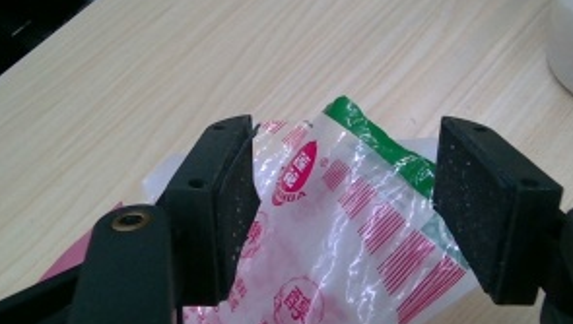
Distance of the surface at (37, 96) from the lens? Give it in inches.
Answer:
14.4
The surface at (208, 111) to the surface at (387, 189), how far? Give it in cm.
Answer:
15.5
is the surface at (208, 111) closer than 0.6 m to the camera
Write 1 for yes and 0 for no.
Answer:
1
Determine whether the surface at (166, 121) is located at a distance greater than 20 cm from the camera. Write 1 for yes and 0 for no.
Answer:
1
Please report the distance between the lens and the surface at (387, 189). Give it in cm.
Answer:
14.4
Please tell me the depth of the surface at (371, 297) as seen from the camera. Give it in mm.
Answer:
133
